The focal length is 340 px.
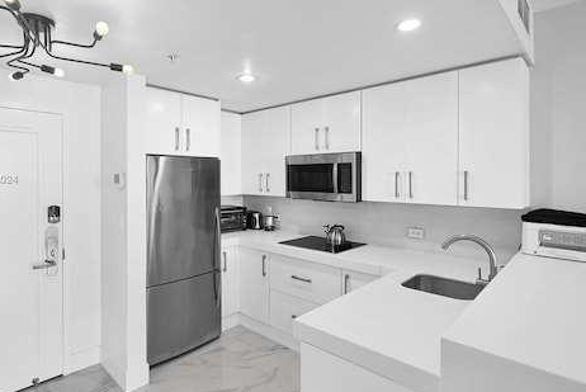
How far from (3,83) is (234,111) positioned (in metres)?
2.06

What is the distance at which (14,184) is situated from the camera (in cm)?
222

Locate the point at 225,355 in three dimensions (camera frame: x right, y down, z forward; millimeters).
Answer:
(-595, 1364, 2900)

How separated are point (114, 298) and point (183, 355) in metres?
0.80

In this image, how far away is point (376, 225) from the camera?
10.4 feet

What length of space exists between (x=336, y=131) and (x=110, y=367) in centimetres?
268

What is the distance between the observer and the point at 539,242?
6.43 feet

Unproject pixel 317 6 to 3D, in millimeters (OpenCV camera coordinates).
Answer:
(103, -828, 1446)

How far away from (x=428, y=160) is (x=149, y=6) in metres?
2.04

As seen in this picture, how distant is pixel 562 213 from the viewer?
6.37 ft

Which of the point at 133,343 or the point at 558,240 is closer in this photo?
the point at 558,240

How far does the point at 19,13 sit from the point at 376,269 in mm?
2381

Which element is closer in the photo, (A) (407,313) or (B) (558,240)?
(A) (407,313)

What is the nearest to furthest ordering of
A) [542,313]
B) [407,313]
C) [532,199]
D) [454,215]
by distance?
[542,313], [407,313], [532,199], [454,215]

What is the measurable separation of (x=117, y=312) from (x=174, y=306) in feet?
1.43

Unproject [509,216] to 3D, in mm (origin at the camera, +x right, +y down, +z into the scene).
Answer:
(1488, 134, 2506)

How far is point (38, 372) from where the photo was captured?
7.87ft

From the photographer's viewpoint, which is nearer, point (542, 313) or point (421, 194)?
point (542, 313)

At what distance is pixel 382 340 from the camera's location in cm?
129

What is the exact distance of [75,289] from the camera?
102 inches

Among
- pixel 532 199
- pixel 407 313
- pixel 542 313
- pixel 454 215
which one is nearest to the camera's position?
pixel 542 313

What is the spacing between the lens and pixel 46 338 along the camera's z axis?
95.9 inches

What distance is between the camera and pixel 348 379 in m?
1.31
